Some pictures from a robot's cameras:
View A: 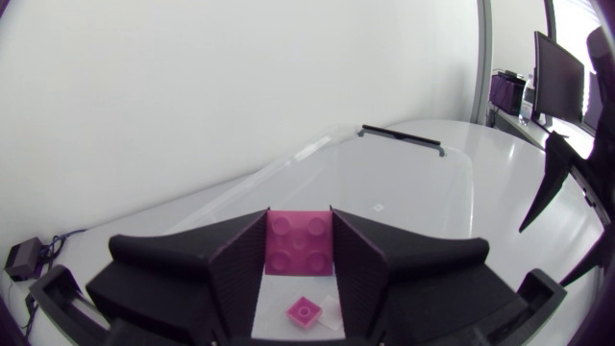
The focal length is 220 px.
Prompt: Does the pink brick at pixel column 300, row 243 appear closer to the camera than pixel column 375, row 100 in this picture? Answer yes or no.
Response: yes

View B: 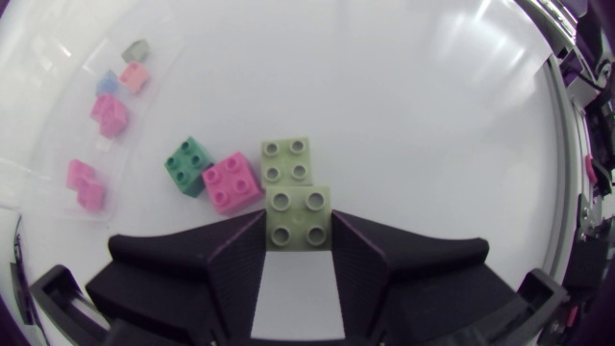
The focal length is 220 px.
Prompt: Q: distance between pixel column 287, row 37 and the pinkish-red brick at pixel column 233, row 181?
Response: 6.2 inches

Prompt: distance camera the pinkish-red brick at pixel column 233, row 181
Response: 5.1 inches

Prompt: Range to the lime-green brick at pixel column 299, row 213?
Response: 4.0 inches

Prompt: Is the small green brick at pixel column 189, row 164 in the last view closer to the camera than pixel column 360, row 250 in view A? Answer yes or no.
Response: no

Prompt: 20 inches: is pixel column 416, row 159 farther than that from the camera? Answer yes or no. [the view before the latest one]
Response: no

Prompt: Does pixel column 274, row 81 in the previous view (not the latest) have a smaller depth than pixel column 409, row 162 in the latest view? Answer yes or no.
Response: no

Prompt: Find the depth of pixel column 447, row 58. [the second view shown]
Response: 6.9 inches

